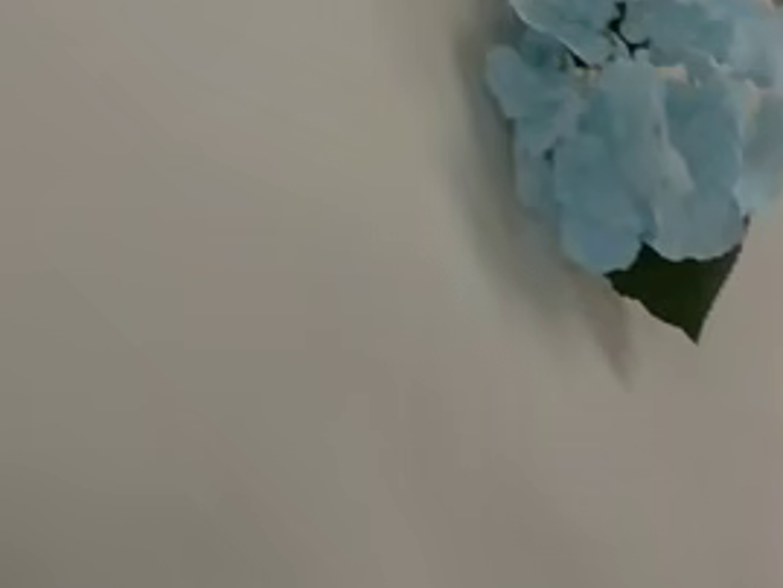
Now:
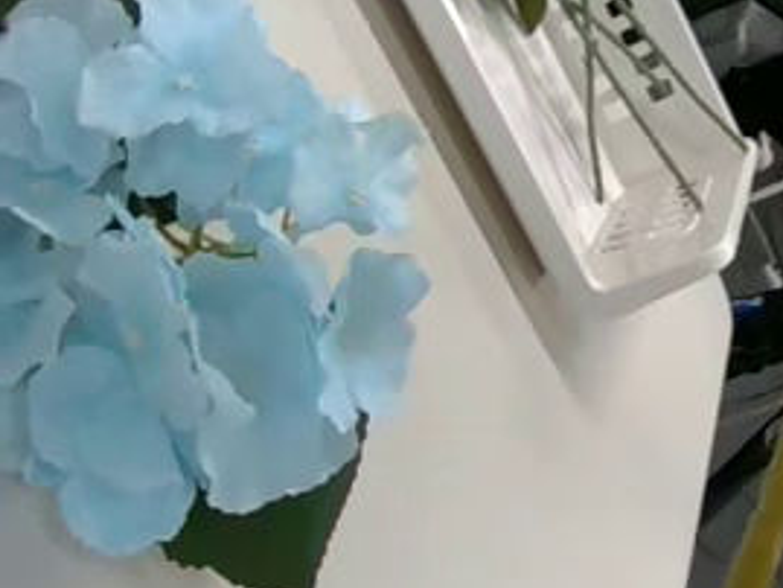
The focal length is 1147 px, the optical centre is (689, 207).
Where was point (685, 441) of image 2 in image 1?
out of view
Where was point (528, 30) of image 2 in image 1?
out of view
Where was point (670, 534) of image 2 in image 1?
out of view
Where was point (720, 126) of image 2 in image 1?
out of view
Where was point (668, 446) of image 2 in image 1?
out of view
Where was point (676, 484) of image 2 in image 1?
out of view
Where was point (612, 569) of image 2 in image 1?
out of view
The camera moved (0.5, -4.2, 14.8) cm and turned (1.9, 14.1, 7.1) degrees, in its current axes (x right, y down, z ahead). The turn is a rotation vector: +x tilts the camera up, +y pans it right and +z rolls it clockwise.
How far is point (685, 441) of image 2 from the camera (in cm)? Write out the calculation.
In image 1: out of view, so can't triangulate
Depth ≈ 86.6 cm
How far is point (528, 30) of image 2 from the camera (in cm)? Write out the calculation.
In image 1: out of view, so can't triangulate
Depth ≈ 84.7 cm
